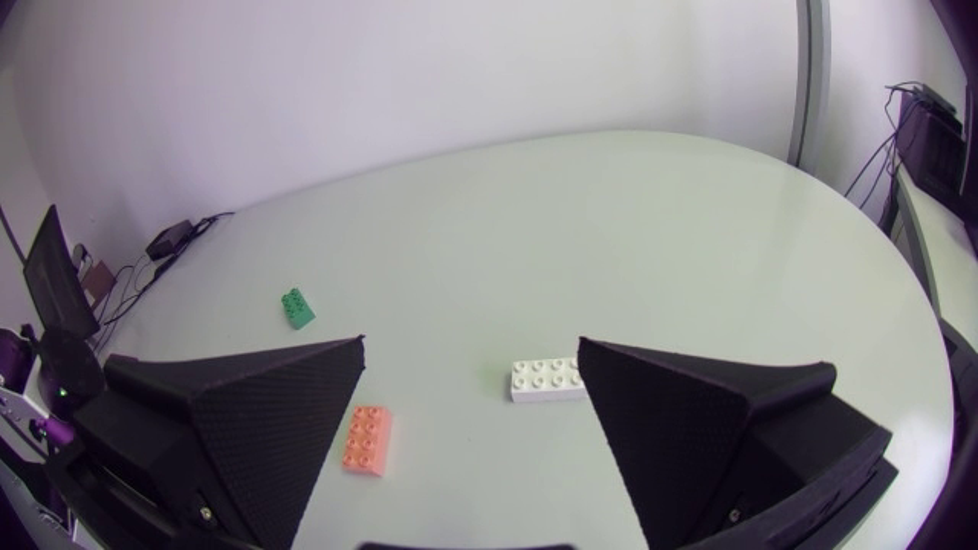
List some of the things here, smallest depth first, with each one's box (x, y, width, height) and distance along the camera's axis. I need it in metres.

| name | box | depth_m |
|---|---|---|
| pink toy brick | [342, 406, 51, 71] | 0.265 |
| white toy brick | [510, 358, 78, 45] | 0.269 |
| green toy brick | [281, 289, 34, 41] | 0.408 |

